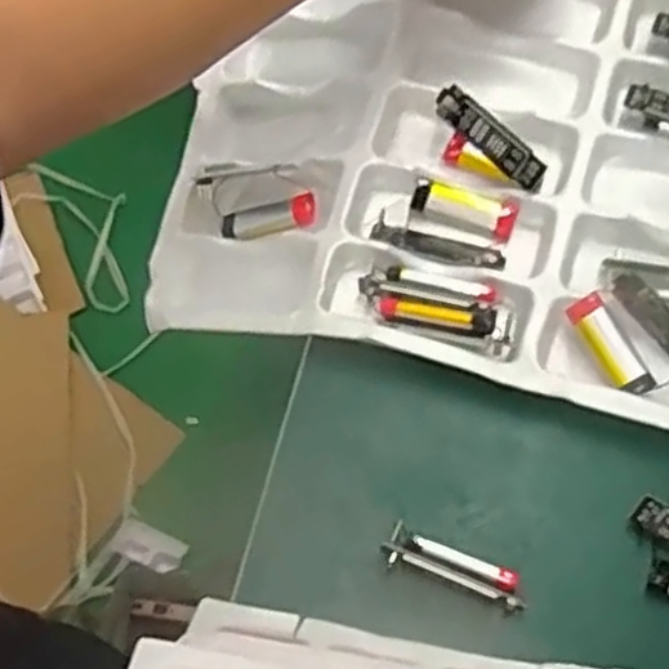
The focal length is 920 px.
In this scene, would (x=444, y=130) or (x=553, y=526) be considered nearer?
(x=553, y=526)

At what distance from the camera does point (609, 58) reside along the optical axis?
518mm

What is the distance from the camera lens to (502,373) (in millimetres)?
439

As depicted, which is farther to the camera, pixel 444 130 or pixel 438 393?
pixel 444 130

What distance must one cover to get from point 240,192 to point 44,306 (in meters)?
0.90

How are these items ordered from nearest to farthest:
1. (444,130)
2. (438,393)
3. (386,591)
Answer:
(386,591) < (438,393) < (444,130)

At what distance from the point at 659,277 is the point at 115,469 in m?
0.97

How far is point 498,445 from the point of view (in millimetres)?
449

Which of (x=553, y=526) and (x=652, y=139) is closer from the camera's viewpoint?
(x=553, y=526)

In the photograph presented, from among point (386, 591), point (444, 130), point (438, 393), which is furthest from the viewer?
point (444, 130)

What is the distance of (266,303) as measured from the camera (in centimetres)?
47.9

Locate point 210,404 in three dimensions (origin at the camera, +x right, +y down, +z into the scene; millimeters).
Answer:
(-173, 101, 1290)

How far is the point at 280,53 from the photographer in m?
0.57

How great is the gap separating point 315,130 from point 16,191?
1016mm

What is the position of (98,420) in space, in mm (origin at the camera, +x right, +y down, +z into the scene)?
(-331, 125, 1292)

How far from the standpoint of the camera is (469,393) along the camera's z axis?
1.535 ft

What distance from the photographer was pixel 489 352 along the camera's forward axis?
44.5 cm

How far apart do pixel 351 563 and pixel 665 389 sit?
17.3cm

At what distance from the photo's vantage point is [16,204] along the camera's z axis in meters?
1.43

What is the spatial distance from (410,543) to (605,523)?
96mm

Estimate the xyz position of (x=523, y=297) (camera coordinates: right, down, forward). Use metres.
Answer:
(0.094, -0.017, 0.460)

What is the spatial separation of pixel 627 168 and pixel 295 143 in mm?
184

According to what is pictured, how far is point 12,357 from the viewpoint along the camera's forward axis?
1.31 meters
